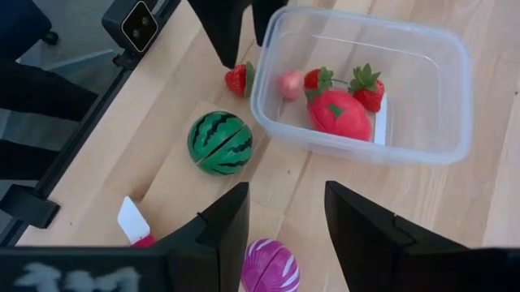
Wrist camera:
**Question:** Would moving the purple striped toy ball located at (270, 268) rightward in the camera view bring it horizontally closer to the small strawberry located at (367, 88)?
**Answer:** yes

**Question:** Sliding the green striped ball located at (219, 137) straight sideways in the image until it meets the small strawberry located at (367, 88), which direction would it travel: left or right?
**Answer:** right

